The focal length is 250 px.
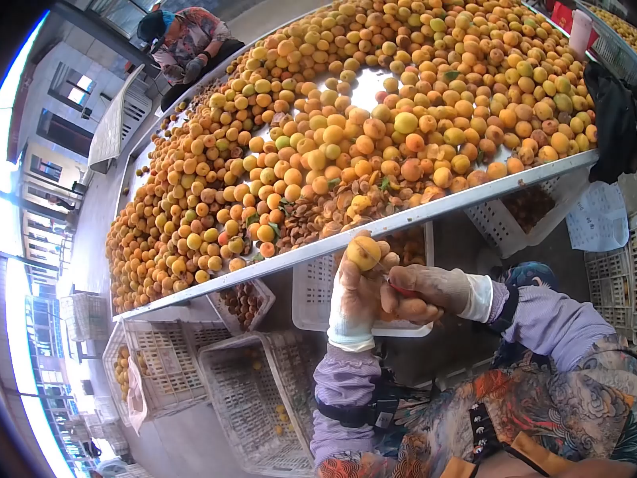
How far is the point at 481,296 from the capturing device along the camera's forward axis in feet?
0.86

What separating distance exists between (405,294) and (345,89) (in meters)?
0.54

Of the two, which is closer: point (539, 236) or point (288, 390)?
point (539, 236)

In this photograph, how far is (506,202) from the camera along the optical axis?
62.8 cm

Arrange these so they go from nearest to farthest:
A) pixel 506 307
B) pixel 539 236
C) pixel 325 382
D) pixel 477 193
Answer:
pixel 506 307 < pixel 325 382 < pixel 477 193 < pixel 539 236

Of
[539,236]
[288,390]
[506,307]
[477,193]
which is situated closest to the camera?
[506,307]

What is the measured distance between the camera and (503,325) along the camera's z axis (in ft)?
0.82

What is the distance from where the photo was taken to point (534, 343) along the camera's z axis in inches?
8.44

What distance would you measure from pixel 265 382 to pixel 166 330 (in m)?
0.48

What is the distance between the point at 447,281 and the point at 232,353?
893 mm

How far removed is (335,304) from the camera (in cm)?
32.1

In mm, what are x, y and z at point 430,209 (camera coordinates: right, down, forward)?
(183, -50, 369)

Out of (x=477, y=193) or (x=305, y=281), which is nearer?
(x=477, y=193)

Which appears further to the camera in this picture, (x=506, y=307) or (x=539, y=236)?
(x=539, y=236)

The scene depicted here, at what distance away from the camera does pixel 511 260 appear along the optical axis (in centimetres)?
62.5

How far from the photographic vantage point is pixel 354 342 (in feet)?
1.03

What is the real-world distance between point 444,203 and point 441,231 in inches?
16.77

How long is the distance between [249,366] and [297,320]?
19.66 inches

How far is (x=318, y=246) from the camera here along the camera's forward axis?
443 mm

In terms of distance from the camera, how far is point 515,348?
29.6 cm

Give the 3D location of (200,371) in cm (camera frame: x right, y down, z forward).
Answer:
(-44.8, 48.1, 73.3)

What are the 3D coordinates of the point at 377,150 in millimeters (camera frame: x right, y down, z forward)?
(119, -182, 468)

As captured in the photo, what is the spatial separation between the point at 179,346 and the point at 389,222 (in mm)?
855
